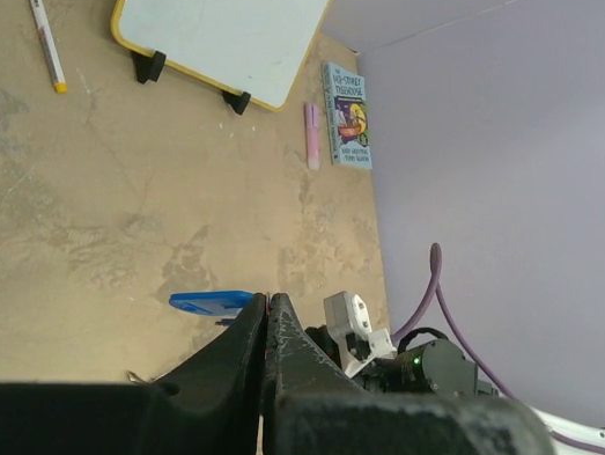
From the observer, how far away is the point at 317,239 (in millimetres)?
781

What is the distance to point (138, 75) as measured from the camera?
1.591 ft

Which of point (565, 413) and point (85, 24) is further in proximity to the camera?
point (565, 413)

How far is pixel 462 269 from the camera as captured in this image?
96.6cm

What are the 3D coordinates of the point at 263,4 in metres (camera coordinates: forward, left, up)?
(0.558, 0.049, 0.279)

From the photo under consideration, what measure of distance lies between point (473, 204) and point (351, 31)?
0.440 m

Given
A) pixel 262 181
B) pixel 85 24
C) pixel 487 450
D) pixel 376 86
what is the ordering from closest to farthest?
pixel 487 450 < pixel 85 24 < pixel 262 181 < pixel 376 86

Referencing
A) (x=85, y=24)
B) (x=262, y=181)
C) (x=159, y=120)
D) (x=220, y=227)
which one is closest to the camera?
(x=85, y=24)

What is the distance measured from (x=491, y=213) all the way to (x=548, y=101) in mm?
239

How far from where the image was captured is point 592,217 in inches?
32.95

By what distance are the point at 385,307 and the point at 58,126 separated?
767mm

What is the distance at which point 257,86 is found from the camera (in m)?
0.617

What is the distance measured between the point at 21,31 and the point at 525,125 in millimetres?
851

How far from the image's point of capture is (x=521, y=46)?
886 millimetres

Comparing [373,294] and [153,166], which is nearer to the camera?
[153,166]

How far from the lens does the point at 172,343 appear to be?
49.3cm

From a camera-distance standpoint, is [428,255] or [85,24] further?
[428,255]

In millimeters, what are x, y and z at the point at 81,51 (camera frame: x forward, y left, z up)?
(436, 218, 173)

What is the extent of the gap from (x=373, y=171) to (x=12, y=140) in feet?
2.624

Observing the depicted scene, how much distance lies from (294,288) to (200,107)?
30.6 centimetres

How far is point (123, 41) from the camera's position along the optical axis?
0.446 meters

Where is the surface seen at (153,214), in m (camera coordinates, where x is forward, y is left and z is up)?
(0.490, 0.164, 0.014)

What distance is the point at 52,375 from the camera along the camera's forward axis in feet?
1.245
